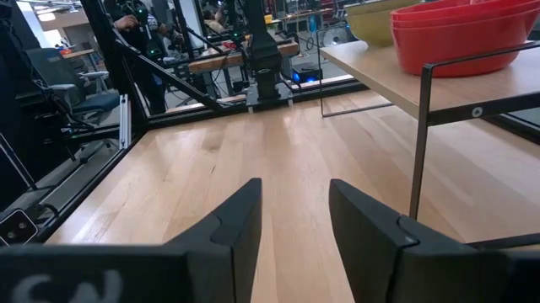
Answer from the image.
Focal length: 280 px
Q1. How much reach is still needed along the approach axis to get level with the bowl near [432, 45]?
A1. About 15.7 centimetres.

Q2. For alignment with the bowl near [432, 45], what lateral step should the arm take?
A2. Roughly 12.8 centimetres right for the bowl near [432, 45].

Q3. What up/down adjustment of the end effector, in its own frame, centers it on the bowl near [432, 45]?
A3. I'd say 6.1 centimetres up.

